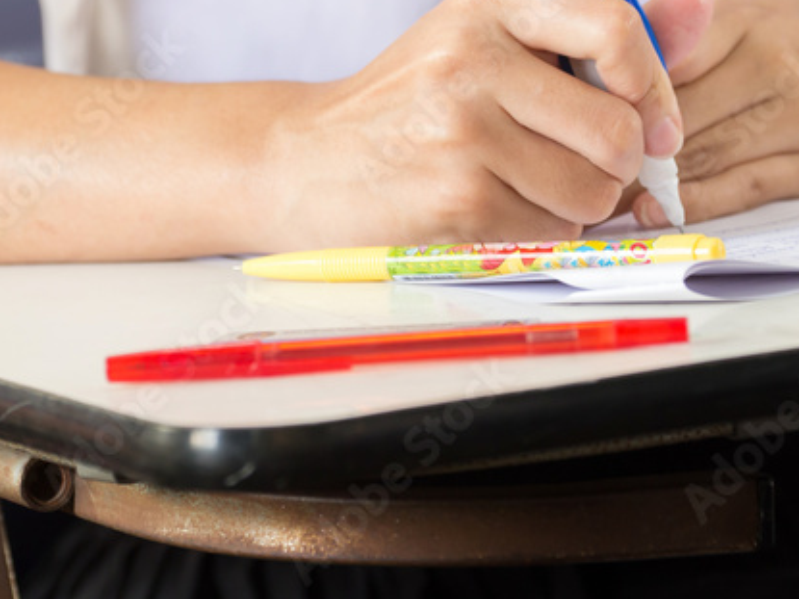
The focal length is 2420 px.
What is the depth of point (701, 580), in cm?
70.3
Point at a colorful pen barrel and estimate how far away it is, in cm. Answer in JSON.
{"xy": [480, 259], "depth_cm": 63.0}
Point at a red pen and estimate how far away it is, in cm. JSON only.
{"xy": [387, 349], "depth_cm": 54.8}
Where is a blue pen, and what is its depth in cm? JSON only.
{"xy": [590, 74], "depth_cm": 66.8}
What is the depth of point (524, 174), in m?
0.667
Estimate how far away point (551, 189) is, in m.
0.671
